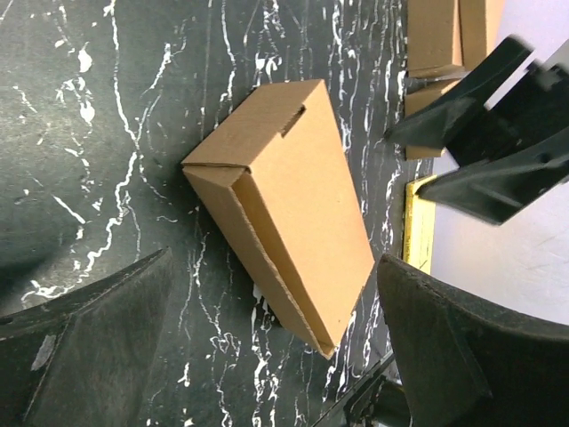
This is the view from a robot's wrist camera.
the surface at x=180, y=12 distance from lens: 19 centimeters.
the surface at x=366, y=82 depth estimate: 39 centimeters.
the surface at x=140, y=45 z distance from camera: 17 centimeters.
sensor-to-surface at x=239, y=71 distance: 23 centimeters.
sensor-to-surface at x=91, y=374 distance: 8 centimeters.
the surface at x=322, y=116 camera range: 22 centimeters.
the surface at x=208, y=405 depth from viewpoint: 24 centimeters.
